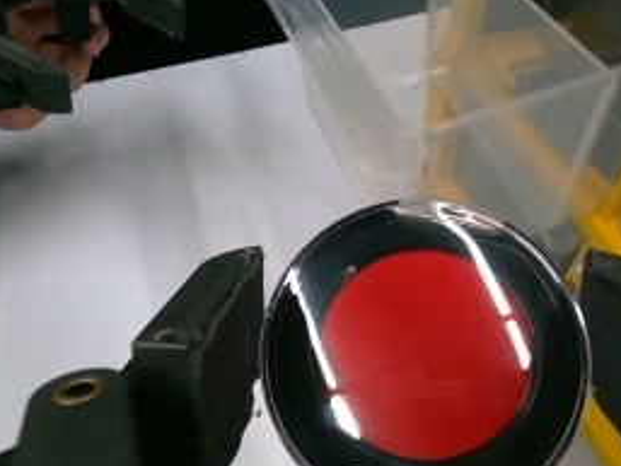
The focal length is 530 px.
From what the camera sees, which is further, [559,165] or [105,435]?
[559,165]

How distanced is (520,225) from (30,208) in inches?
13.72

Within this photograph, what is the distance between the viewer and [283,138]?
1.401ft

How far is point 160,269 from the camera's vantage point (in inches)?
14.16

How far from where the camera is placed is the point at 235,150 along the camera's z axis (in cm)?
42.3

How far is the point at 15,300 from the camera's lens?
35.4 cm

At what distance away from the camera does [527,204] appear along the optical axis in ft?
0.605

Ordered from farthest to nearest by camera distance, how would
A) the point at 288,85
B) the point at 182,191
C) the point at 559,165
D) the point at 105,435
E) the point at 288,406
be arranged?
1. the point at 288,85
2. the point at 182,191
3. the point at 559,165
4. the point at 288,406
5. the point at 105,435

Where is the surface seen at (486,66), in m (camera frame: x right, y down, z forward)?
(0.073, -0.069, 0.211)

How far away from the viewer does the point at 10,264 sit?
0.372 meters

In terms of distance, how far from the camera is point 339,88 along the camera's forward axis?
158 millimetres

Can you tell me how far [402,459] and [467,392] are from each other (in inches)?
0.55

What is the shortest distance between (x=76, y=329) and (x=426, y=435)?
308 mm

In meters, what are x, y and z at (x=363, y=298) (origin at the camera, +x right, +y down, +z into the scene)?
(0.009, 0.011, 0.085)

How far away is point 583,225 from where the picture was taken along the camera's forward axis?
8.52 inches

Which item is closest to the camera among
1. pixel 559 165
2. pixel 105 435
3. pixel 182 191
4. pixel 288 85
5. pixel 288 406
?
pixel 105 435

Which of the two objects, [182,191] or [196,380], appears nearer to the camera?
[196,380]

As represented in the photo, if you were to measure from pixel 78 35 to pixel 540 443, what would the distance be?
35.5 centimetres

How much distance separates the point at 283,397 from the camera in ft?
0.271

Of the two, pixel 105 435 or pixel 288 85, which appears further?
pixel 288 85

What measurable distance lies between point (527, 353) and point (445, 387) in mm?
14

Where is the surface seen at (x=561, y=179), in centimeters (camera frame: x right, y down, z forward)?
(9.1, -1.9, 18.1)

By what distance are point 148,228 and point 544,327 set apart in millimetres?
339
